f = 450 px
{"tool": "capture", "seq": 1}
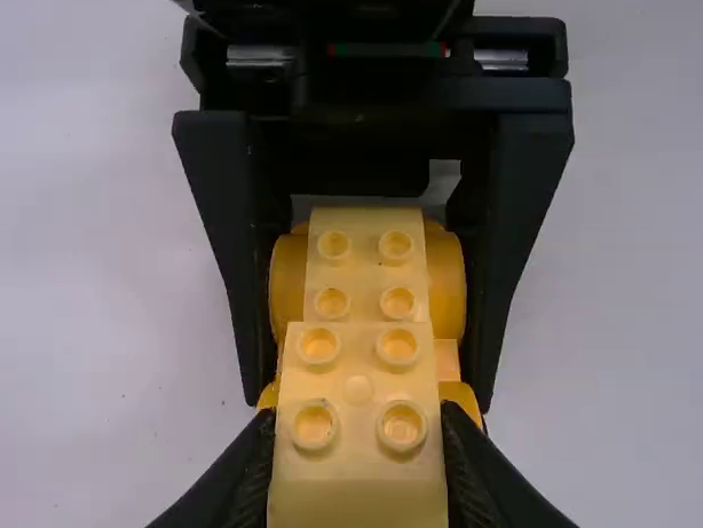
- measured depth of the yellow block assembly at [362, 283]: 11cm
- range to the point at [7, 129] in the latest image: 21cm
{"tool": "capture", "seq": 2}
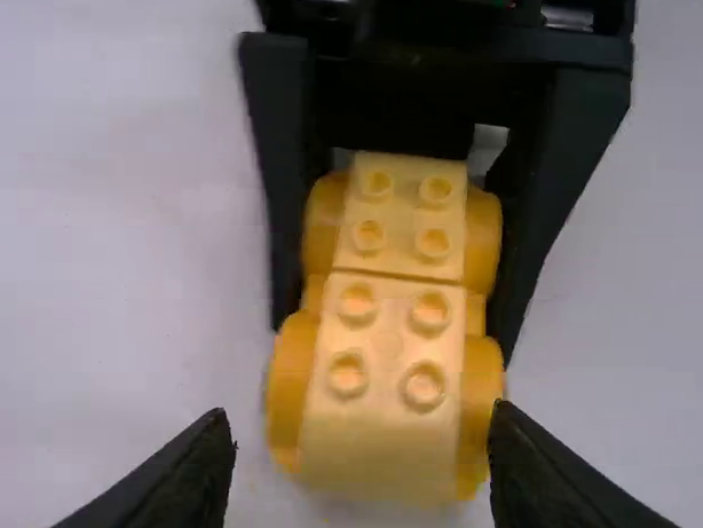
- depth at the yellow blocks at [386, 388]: 10cm
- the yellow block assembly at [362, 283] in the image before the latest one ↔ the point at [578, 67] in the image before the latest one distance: 18cm
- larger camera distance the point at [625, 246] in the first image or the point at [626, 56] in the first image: The point at [626, 56] in the first image
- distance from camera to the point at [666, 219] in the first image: 17cm
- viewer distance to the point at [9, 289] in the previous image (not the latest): 17cm
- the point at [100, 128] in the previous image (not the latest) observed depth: 21cm
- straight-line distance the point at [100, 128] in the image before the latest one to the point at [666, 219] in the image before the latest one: 25cm
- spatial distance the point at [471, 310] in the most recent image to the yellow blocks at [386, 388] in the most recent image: 3cm
